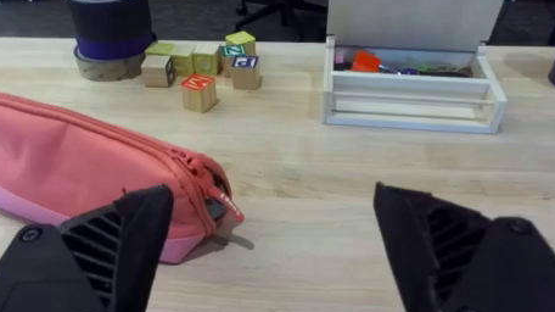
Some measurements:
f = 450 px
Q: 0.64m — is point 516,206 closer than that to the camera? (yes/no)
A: yes
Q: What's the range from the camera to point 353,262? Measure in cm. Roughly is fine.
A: It's about 35cm away.
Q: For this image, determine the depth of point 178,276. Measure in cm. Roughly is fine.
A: Maybe 34cm.
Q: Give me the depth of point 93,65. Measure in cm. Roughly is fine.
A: Approximately 55cm.
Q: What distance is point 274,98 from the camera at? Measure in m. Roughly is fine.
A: About 0.53m from the camera.
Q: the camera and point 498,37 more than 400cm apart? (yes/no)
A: no
